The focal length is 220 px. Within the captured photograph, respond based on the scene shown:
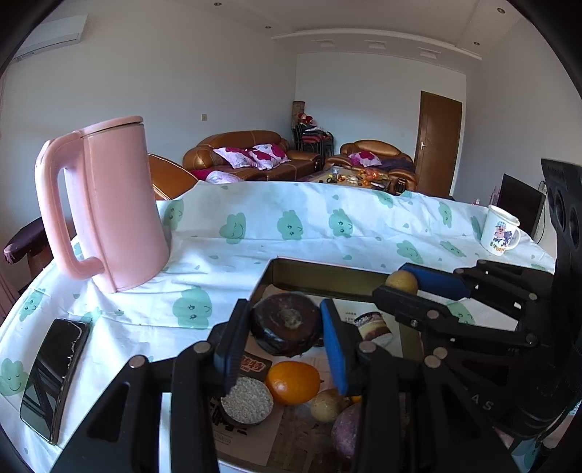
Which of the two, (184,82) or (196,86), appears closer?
(184,82)

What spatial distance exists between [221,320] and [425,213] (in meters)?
0.45

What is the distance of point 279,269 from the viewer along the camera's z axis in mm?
247

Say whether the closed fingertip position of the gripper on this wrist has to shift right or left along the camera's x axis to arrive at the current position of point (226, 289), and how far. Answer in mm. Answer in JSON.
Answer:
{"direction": "left", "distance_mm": 68}

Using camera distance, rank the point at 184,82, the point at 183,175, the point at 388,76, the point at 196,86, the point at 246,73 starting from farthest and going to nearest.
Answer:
the point at 388,76, the point at 246,73, the point at 196,86, the point at 184,82, the point at 183,175

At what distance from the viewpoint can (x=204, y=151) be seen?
2.27 m

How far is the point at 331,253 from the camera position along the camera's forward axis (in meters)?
0.33

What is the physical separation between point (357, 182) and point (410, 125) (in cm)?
270.7

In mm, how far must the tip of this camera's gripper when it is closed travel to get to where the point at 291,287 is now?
129

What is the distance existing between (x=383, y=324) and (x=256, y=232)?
0.834 ft

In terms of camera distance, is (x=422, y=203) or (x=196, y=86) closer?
(x=422, y=203)

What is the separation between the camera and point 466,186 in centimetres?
282.8

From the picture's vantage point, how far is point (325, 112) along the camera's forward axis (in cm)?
391.3

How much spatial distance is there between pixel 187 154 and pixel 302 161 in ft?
5.66

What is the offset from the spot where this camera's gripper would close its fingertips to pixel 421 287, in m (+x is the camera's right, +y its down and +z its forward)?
(0.099, -0.007, 0.008)

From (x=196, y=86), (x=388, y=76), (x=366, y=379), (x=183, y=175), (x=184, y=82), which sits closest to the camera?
(x=366, y=379)

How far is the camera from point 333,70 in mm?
3382

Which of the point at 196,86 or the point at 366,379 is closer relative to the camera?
the point at 366,379

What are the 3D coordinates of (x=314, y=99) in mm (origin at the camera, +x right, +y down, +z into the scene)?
(623, -3141, 3890)

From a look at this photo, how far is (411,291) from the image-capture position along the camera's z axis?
0.428 ft

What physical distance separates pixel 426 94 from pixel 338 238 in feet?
15.08

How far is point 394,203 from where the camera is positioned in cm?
41.4

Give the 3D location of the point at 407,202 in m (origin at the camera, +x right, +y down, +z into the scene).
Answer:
(0.262, -0.099, 0.415)

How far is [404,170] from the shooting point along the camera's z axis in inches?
121.15

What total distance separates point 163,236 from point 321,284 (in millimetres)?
243

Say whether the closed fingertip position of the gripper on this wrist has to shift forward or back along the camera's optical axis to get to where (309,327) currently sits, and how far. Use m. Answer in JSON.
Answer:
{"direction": "back", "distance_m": 0.027}

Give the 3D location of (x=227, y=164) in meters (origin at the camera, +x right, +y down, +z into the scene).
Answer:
(-0.652, -0.952, 2.333)
